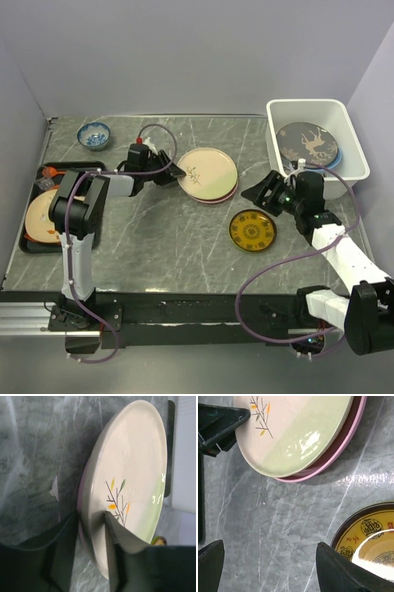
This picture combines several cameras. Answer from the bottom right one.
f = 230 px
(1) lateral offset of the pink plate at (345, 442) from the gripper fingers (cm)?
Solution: 7.5 centimetres right.
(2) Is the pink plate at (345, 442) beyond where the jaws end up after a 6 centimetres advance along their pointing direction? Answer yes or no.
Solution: Yes.
